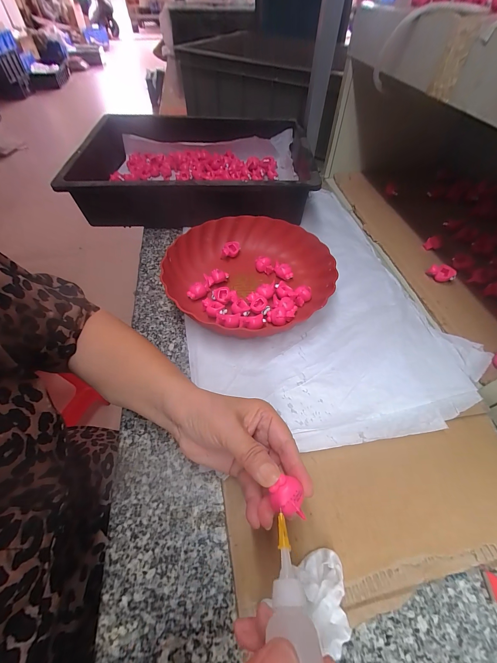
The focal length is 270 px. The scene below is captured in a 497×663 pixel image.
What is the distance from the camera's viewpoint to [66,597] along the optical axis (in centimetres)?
28.1

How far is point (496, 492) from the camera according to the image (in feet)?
0.85

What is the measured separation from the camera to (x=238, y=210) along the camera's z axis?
49.7cm

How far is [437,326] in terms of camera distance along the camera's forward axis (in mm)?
378

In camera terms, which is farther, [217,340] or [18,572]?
[217,340]

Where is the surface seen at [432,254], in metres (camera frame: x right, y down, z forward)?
(0.324, -0.136, 0.472)

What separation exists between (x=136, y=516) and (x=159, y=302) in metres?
0.28

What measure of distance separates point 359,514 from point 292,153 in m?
0.69

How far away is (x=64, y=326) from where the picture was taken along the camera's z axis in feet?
0.95

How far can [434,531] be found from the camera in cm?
24.1

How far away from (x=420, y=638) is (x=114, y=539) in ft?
0.86

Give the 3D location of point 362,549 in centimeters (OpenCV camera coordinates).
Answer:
(9.9, 19.0, 23.4)

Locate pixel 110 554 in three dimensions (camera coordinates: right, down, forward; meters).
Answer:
(-0.121, 0.197, 0.237)

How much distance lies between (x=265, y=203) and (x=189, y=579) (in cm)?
51.0

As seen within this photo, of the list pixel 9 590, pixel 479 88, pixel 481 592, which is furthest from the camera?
pixel 479 88

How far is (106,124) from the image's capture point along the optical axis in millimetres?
679

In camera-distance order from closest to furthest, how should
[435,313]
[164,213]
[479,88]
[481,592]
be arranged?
[481,592], [479,88], [435,313], [164,213]

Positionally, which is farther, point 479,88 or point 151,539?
point 479,88

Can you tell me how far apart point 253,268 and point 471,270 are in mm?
344

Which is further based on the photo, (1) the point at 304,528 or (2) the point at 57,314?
(2) the point at 57,314

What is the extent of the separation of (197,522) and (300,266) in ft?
1.22

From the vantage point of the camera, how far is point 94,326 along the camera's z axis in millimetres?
318

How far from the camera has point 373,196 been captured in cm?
58.5
